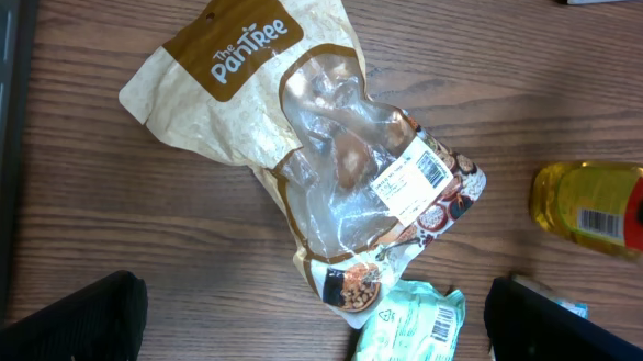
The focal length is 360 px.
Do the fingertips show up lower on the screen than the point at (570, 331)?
No.
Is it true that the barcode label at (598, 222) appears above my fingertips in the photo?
Yes.
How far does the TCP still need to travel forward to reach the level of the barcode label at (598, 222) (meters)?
Still 0.113 meters.
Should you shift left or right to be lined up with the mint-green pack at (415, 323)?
Hmm, right.
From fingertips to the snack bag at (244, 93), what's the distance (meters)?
The fingertips are 0.133 meters from the snack bag at (244, 93).
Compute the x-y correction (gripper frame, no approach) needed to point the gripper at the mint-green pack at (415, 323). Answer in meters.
The alignment correction needed for the mint-green pack at (415, 323) in the gripper's frame is 0.075 meters to the right and 0.145 meters down.
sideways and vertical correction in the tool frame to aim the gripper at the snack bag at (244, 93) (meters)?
The in-plane displacement from the gripper axis to the snack bag at (244, 93) amounts to 0.038 meters to the left and 0.021 meters up.
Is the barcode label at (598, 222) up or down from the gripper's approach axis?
In gripper coordinates, the vertical direction toward the barcode label at (598, 222) is down.
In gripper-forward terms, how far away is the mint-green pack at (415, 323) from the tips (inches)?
4.4 inches in the pointing direction.
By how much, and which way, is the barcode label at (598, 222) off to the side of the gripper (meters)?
It's 0.180 meters to the right.
